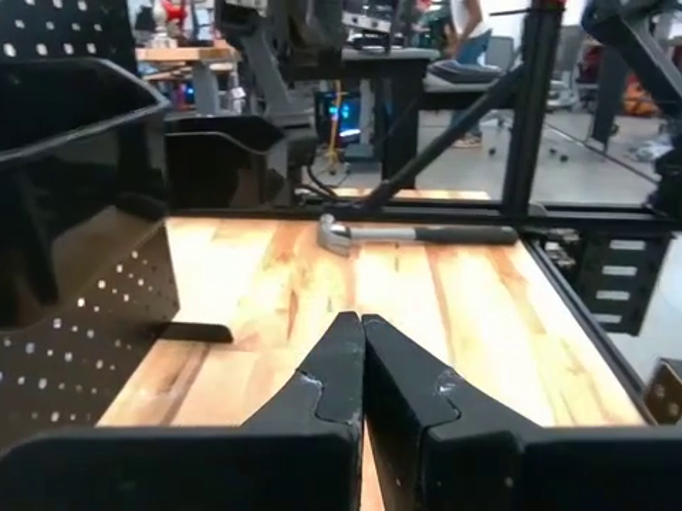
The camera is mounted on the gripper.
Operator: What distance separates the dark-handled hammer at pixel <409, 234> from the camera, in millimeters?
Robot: About 673 millimeters from the camera.
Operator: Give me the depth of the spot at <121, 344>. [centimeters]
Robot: 38.3 centimeters, roughly.
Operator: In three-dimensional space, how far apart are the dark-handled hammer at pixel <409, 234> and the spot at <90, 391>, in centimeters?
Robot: About 46.0 centimeters.
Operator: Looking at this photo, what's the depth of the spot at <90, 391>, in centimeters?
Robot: It's about 34.5 centimeters away.
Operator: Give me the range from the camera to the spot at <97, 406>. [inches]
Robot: It's 14.0 inches away.
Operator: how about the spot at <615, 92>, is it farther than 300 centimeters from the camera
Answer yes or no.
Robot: yes
